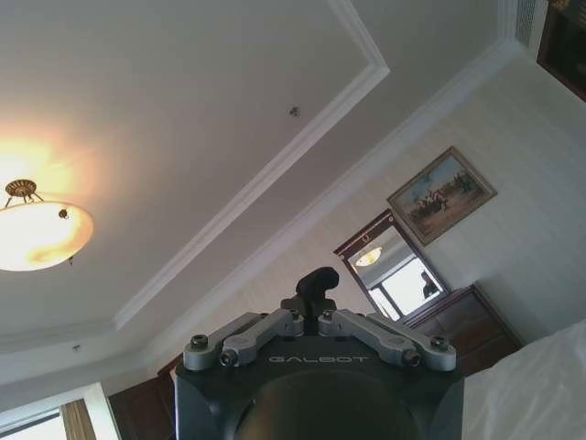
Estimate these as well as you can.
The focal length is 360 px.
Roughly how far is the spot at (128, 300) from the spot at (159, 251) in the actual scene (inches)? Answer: about 34.6in
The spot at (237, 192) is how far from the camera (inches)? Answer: about 127.9in
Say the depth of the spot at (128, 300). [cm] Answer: about 381.1cm
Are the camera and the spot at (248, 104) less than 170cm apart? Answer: no
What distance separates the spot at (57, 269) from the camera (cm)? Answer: about 273.9cm
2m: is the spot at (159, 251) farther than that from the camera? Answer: yes
